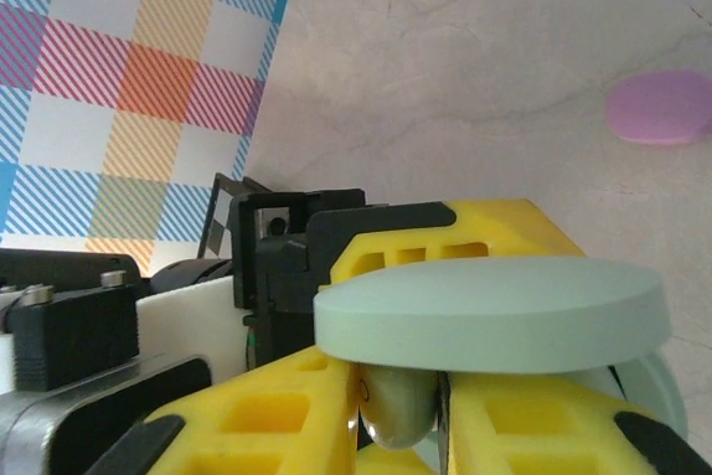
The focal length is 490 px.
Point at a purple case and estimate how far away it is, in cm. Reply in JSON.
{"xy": [663, 106], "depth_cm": 27.5}
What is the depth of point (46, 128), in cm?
57.5
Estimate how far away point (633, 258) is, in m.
0.299
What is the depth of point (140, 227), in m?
0.676
